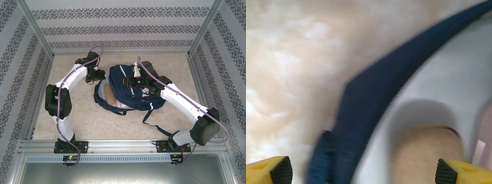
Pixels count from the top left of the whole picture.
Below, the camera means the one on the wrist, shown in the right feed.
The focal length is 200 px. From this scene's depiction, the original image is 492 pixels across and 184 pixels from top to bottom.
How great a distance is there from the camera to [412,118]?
209 mm

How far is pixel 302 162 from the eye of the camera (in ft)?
0.64

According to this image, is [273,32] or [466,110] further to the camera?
[466,110]

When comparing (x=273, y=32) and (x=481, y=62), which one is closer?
(x=273, y=32)

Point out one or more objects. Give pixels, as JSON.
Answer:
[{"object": "tan roll", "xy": [422, 164]}]

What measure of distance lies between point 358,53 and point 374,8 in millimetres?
44

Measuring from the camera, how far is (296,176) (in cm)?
19.7

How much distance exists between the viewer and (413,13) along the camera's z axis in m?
0.20

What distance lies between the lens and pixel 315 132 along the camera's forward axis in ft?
0.64

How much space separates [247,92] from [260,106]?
16mm

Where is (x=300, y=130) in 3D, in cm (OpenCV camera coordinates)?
(-6.6, 3.7, 19.1)

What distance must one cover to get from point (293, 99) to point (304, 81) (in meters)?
0.02

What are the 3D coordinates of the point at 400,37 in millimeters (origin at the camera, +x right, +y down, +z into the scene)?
(30, -53, 197)

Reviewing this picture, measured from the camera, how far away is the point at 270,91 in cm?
18.1

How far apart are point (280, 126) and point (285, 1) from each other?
0.371ft

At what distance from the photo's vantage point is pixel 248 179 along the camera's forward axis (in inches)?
2.65

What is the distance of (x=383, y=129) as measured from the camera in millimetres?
203
